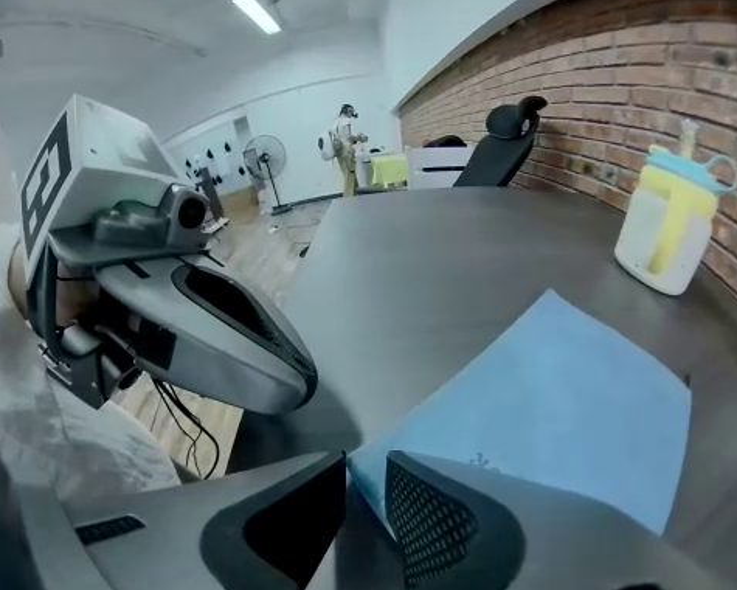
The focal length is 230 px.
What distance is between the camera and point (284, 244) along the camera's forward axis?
272.2cm

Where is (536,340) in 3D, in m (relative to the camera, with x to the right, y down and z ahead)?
(0.129, 0.031, 0.156)

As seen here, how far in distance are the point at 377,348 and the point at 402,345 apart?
0.020m

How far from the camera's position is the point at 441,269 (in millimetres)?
266

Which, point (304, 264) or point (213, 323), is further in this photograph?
point (304, 264)

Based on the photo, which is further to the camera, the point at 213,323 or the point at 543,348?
the point at 543,348

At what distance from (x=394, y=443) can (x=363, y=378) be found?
0.053 metres

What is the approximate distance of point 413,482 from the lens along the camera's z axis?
0.227ft

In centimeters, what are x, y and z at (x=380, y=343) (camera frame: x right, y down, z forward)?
(1.0, 3.9, 18.3)

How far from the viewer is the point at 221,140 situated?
3.673 meters

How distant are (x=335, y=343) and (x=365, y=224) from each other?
30.4 centimetres

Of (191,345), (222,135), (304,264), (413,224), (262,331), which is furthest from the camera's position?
(222,135)

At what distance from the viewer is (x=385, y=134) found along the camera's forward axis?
364.0 centimetres

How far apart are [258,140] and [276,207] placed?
1266 millimetres

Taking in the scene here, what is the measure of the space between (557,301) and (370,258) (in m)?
0.223

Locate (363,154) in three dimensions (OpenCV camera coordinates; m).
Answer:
(-0.073, -2.379, 3.775)

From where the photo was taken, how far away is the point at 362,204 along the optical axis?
577mm

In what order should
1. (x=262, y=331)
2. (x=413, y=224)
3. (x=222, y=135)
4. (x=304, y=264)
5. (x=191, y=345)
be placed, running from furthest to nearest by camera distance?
(x=222, y=135), (x=413, y=224), (x=304, y=264), (x=262, y=331), (x=191, y=345)

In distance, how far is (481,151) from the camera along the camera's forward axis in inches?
36.13

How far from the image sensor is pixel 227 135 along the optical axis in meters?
3.635

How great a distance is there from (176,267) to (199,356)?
0.173 feet

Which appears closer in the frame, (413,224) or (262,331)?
(262,331)

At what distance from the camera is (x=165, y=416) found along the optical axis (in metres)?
1.039
